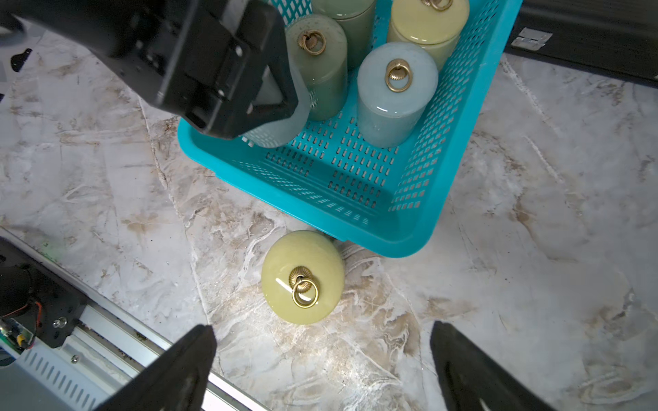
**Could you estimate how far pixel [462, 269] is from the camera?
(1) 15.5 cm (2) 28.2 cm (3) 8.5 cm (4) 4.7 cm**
2

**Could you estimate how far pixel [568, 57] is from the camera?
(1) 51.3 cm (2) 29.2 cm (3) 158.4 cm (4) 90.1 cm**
2

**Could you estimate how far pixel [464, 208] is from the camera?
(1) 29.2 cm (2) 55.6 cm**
1

